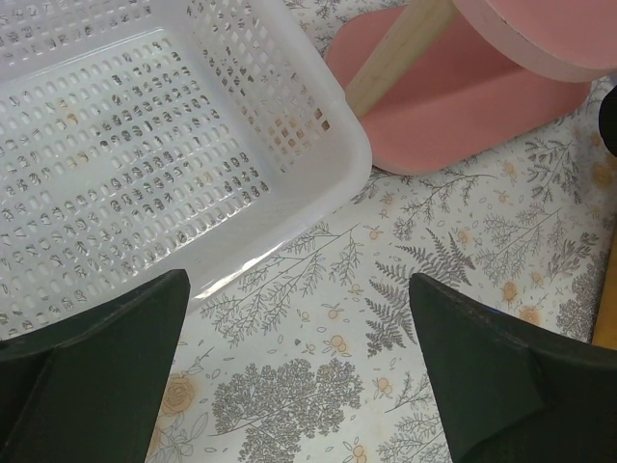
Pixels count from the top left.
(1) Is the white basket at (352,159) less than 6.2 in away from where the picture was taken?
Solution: No
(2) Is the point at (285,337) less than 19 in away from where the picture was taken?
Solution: Yes
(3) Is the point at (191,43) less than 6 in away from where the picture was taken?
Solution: No
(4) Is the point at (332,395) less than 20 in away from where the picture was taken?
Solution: Yes
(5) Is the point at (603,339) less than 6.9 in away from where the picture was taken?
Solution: No
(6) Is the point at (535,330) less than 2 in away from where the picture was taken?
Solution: No
